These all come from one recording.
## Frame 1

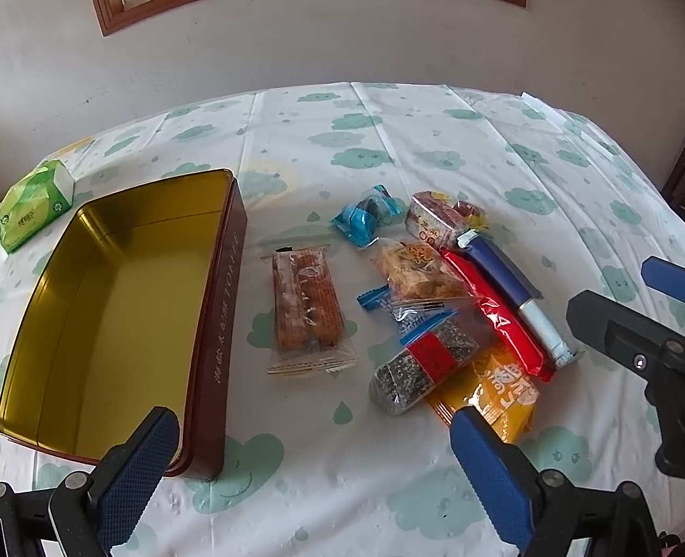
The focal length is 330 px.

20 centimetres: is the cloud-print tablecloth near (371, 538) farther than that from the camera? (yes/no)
No.
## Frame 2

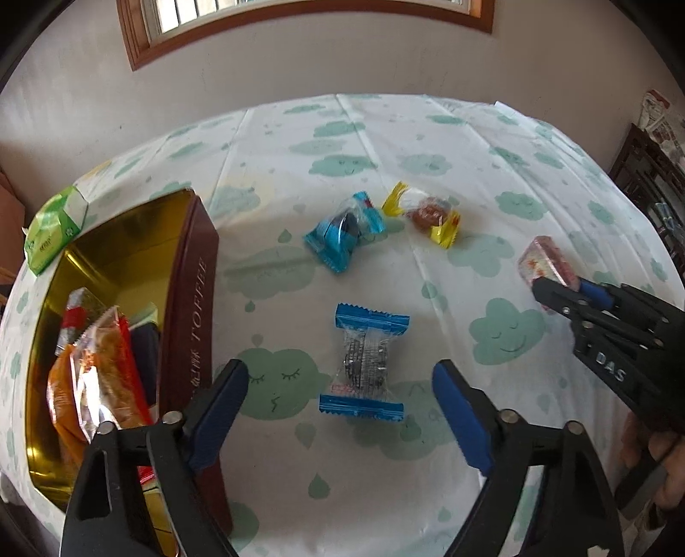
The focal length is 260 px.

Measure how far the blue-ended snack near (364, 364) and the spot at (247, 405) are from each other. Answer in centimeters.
7.0 centimetres.
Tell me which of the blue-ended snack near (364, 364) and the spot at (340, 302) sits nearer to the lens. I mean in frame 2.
The blue-ended snack near (364, 364).
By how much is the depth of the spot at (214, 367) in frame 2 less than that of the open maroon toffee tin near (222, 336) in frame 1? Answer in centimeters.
4.8 centimetres.
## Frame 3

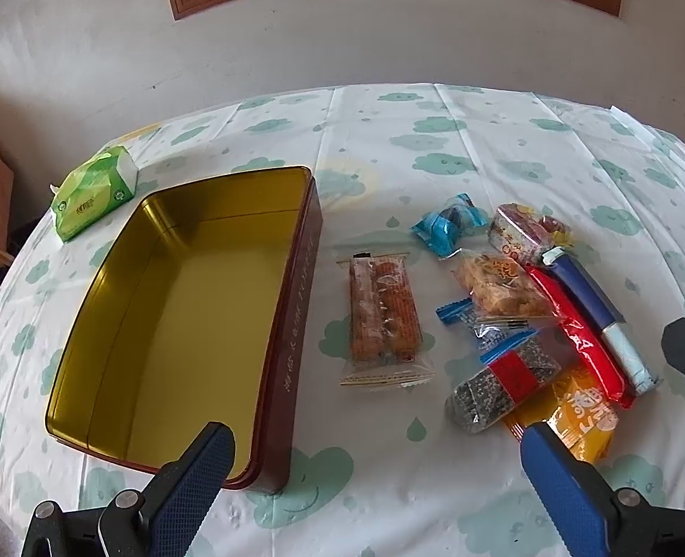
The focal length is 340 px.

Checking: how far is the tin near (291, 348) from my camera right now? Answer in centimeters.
19.7 centimetres.
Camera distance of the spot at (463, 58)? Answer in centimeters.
95.2 centimetres.
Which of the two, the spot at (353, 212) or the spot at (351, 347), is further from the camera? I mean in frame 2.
The spot at (353, 212).
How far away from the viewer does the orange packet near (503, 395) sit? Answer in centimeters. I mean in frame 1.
15.8 centimetres.
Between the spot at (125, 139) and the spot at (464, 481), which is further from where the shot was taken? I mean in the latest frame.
The spot at (125, 139).
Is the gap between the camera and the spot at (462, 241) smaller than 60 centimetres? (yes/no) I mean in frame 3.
Yes.
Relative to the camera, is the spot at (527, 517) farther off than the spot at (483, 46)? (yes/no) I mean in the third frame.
No.
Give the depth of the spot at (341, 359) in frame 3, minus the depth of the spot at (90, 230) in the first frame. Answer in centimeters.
-4.7 centimetres.
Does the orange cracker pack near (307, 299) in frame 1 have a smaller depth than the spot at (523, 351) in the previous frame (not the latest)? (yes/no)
No.
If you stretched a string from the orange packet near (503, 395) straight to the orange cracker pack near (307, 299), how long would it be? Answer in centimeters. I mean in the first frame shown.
13.5 centimetres.
